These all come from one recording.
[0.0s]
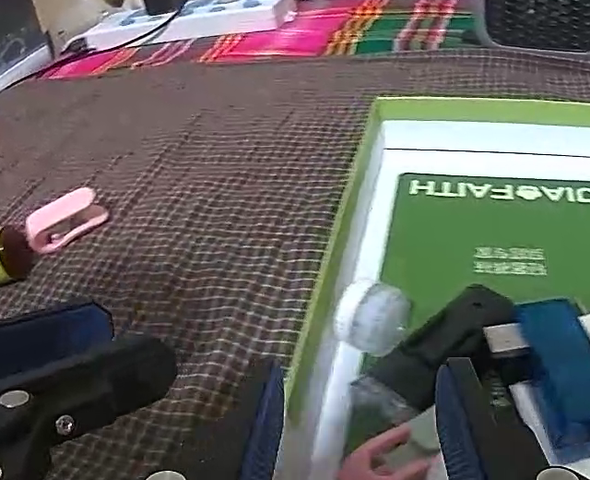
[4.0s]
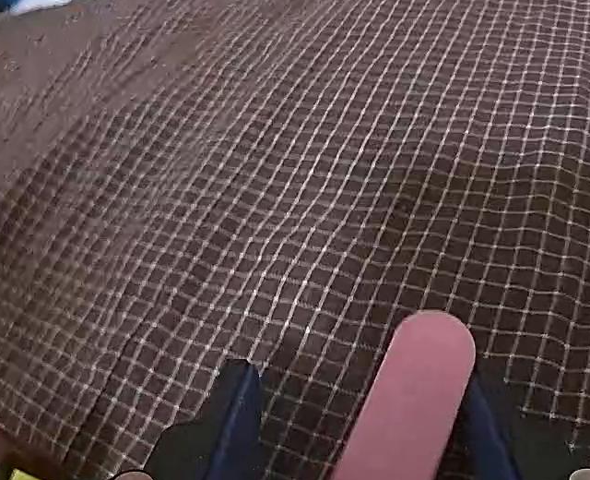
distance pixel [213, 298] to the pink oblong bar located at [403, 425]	67 millimeters
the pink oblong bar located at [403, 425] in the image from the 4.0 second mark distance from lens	98 millimeters
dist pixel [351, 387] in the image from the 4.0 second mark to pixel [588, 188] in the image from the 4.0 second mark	81 millimeters
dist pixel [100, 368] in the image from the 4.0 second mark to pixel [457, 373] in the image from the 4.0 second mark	93 millimeters
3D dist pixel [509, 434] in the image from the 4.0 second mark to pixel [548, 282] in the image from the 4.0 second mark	50 millimeters
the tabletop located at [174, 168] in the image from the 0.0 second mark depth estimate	333 millimeters
